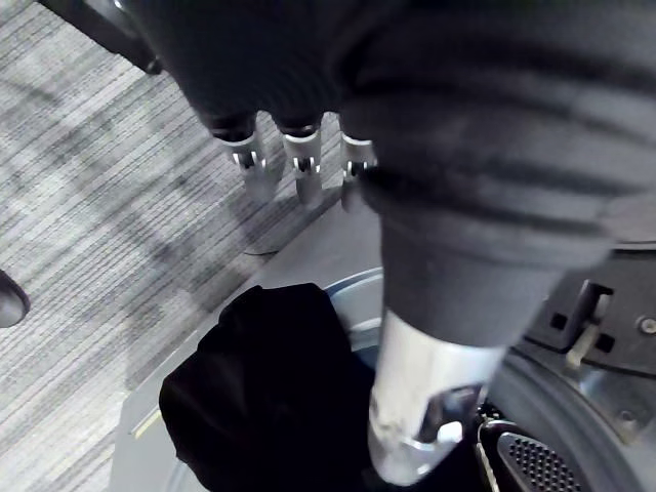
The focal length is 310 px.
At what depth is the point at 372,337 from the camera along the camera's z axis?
0.34m

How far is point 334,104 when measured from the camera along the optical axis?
0.258 ft

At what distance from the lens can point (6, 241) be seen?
0.41 m

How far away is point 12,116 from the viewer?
1.216ft

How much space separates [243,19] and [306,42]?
0.01m

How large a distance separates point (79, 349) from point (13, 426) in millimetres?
167

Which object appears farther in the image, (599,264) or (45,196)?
(45,196)

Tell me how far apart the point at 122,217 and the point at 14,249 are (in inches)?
5.34

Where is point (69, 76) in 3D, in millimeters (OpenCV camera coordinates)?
(-332, -225, 381)

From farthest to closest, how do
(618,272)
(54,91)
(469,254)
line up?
(54,91), (618,272), (469,254)

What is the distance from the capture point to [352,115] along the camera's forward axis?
0.07 metres

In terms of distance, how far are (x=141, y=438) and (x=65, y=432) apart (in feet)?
0.77

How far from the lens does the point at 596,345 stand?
0.563 ft

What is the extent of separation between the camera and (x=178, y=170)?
18.27 inches

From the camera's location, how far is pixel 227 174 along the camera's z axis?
494 mm

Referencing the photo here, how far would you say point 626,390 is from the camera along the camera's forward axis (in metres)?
0.18

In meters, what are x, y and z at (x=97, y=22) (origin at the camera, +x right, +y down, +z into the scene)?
(-0.167, -0.165, 0.214)

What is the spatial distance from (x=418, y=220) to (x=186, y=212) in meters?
0.50

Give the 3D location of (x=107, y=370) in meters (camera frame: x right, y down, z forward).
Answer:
(-0.382, 0.188, 0.517)

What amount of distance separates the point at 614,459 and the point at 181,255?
54.1cm

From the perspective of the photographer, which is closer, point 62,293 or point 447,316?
point 447,316

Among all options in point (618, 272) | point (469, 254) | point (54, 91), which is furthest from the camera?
point (54, 91)
